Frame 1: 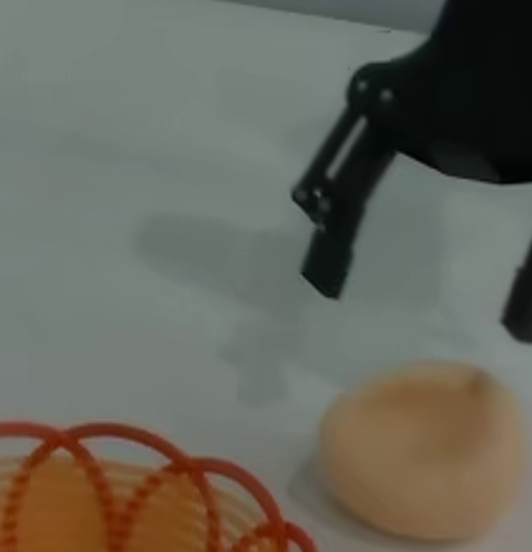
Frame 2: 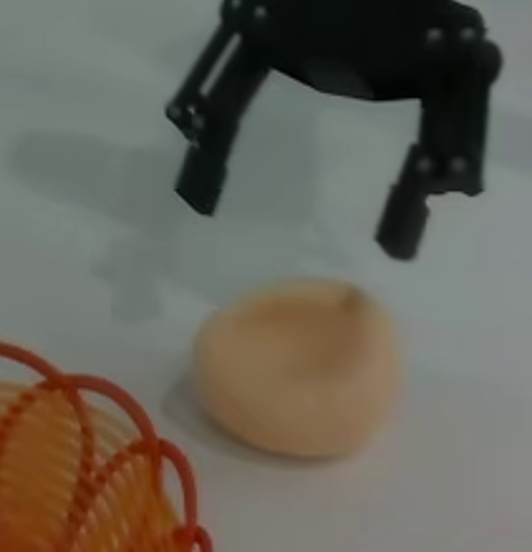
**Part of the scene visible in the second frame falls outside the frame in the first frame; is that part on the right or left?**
right

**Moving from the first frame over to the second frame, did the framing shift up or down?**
down

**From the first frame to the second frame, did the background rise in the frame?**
yes

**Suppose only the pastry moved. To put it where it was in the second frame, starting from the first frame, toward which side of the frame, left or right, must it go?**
left

